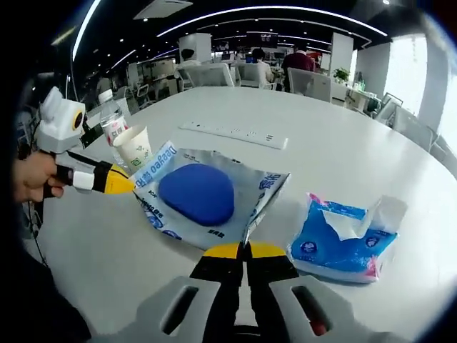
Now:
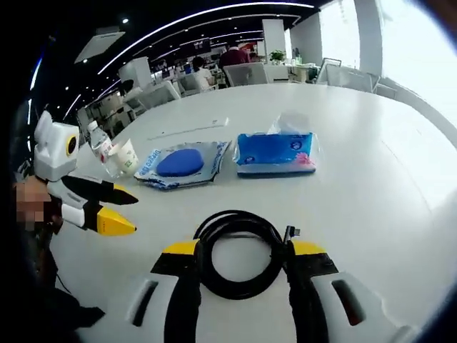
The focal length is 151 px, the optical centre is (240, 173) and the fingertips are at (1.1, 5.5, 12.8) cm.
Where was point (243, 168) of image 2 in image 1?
[296, 263]
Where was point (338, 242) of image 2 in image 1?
out of view
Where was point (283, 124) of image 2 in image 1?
[376, 213]
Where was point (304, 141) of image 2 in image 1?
[383, 239]
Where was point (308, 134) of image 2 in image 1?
[392, 234]
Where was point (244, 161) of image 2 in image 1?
[301, 247]
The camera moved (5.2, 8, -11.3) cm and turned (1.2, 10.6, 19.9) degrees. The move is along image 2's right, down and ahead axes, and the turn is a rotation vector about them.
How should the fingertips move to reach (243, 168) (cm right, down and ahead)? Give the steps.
Same point in image 1: (296, 263)
Lens distortion: significant, but it mostly cancels in the depth
Corrected for the turn = (296, 263) rotated by (-1.2, -10.6, -19.9) degrees = (293, 243)
Shift in y = 243 − 168 = 75 px
Pixels from centre = 243 − 173 = 70 px
Depth = (focal length × move down − pixels from centre × move ahead) ÷ shift = (151 × 8 − 70 × (-11.3)) ÷ 75 = (1208 − (-791)) ÷ 75 = 1999 ÷ 75 = 26.7 cm
Right of the camera = (x − centre x) × depth ÷ focal length = (243 − 240) × 26.7 ÷ 151 = 0.5 cm
Down from the camera = (y − centre y) × depth ÷ focal length = (168 − 173) × 26.7 ÷ 151 = -0.9 cm
Offset = (right, down, depth) − fingertips = (0.5, -0.9, 26.7) − (1.1, 5.5, 12.8) = (-0.6, -6.4, 13.9) cm
Between the fingers? no
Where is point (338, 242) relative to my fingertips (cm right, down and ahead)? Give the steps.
Same point in image 1: out of view, so can't triangulate
Estimated depth ≈ 15.6 cm
Right of the camera ≈ 13.1 cm
Down from the camera ≈ 9.2 cm
Offset = (right, down, depth) − fingertips = (13.1, 9.2, 15.6) − (1.1, 5.5, 12.8) = (12.0, 3.7, 2.8) cm
Between the fingers? no
